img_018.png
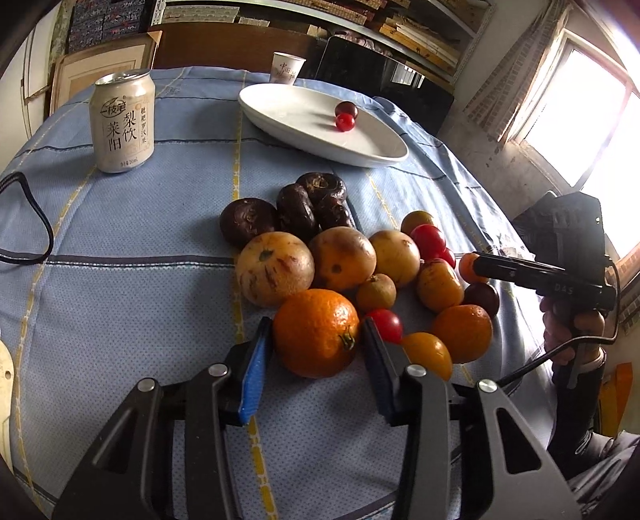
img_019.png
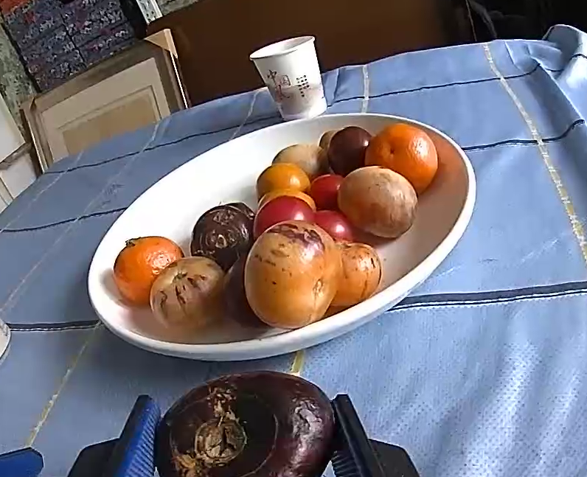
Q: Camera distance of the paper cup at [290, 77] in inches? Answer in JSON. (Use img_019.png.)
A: {"estimate_in": 18.4}
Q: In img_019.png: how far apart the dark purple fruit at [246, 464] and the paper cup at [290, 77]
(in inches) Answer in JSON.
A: {"estimate_in": 17.1}
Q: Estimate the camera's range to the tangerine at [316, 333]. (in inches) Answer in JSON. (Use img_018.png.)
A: {"estimate_in": 3.9}
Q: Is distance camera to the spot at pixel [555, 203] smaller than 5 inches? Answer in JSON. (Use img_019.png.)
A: {"estimate": false}
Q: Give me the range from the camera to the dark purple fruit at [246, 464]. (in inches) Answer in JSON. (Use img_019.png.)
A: {"estimate_in": 3.7}
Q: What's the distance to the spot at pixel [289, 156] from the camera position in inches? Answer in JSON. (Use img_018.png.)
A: {"estimate_in": 10.0}
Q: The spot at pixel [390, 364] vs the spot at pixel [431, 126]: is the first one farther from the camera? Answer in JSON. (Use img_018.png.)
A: {"estimate": false}
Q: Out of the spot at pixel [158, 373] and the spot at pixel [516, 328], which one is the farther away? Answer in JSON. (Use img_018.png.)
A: {"estimate": "spot at pixel [516, 328]"}
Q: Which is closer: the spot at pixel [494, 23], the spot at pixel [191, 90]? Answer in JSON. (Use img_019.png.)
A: {"estimate": "spot at pixel [494, 23]"}
